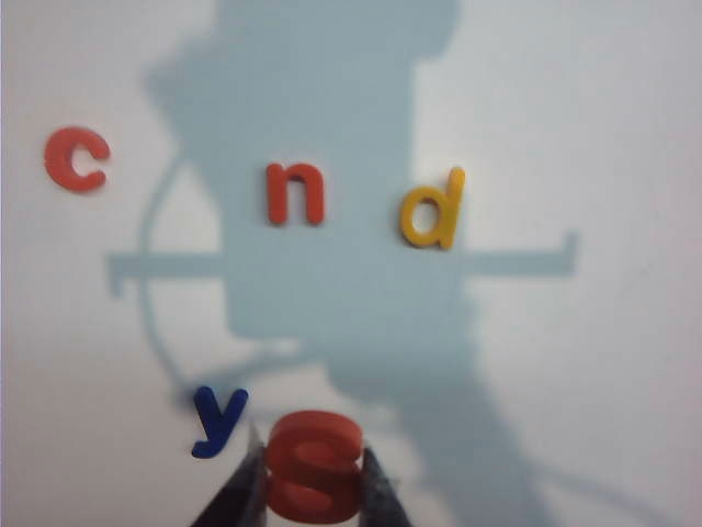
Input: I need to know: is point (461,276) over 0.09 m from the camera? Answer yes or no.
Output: yes
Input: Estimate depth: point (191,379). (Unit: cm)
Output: 21.9 cm
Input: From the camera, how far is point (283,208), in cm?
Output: 19.8 cm
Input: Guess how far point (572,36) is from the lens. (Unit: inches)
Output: 7.4 in
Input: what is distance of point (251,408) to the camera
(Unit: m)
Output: 0.223 m
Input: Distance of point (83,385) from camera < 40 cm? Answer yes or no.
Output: yes
